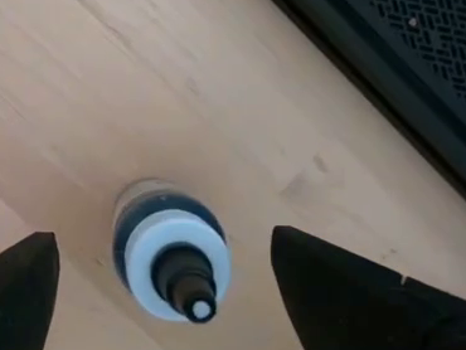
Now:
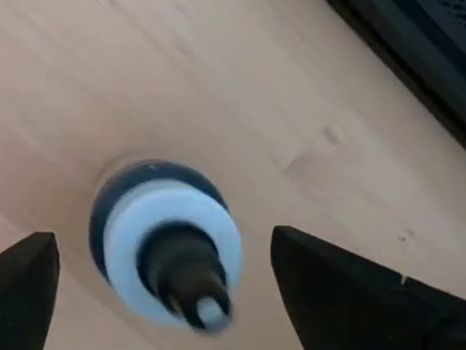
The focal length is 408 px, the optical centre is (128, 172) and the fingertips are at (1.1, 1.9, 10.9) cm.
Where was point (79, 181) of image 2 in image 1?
[101, 201]
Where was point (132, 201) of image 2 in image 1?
[145, 219]
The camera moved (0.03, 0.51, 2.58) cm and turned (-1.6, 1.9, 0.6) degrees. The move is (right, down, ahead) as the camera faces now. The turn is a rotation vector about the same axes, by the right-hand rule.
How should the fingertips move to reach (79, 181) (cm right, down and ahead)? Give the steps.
Match in image 1: (101, 201)
Lens distortion: small
Corrected for the turn = (101, 201) rotated by (1.6, -1.9, -0.6) degrees = (88, 190)
Disparity in x = 88 − 79 = 9 px, too small to triangulate
Depth by eye ≈ 16.8 cm
Right of the camera = (x − centre x) × depth ÷ focal length = (79 − 128) × 16.8 ÷ 408 = -2.0 cm
Down from the camera = (y − centre y) × depth ÷ focal length = (181 − 172) × 16.8 ÷ 408 = 0.4 cm
From the fingertips = (right, down, depth) − fingertips = (-2.0, 0.4, 16.8) − (1.1, 1.9, 10.9) = (-3.1, -1.5, 5.9) cm
Between the fingers? no
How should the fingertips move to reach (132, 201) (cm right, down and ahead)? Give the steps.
Match in image 1: (145, 219)
Lens distortion: small
Corrected for the turn = (145, 219) rotated by (1.6, -1.9, -0.6) degrees = (132, 207)
Disparity in y = 207 − 201 = 6 px, too small to triangulate
Depth by eye ≈ 7.9 cm
Right of the camera = (x − centre x) × depth ÷ focal length = (132 − 128) × 7.9 ÷ 408 = 0.1 cm
Down from the camera = (y − centre y) × depth ÷ focal length = (201 − 172) × 7.9 ÷ 408 = 0.6 cm
From the fingertips = (right, down, depth) − fingertips = (0.1, 0.6, 7.9) − (1.1, 1.9, 10.9) = (-1.0, -1.3, -3.0) cm
Between the fingers? no
